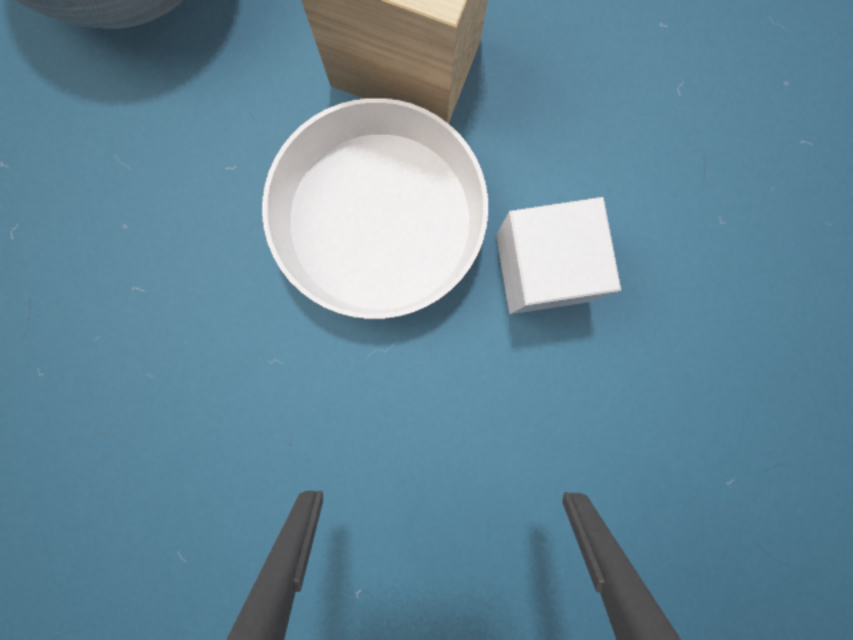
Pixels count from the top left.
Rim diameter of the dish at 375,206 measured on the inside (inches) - 3 inches
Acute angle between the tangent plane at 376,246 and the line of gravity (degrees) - 90 deg
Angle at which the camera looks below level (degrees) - 85 deg
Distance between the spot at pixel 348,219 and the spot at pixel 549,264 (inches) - 4 inches
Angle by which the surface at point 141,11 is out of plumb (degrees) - 19 deg
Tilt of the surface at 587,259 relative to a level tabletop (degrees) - 0 deg
